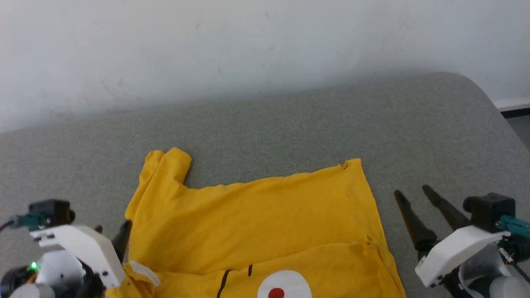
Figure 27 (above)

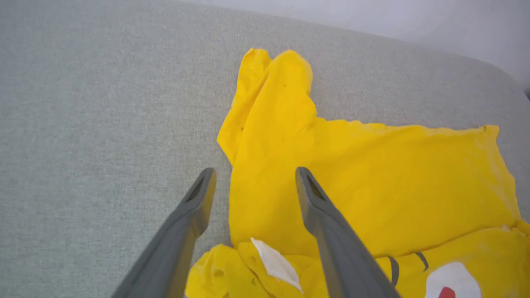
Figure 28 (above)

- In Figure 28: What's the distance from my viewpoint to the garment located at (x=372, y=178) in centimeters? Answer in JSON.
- {"value_cm": 22.4}
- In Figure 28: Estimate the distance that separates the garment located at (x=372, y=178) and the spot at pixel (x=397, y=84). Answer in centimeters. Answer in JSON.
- {"value_cm": 18.1}
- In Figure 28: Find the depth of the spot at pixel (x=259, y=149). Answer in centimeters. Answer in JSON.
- {"value_cm": 19.6}
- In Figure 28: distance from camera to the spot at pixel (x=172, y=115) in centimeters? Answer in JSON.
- {"value_cm": 21.2}
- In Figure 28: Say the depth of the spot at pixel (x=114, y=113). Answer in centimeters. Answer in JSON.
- {"value_cm": 20.2}
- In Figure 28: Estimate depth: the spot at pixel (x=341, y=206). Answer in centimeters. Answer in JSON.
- {"value_cm": 20.5}
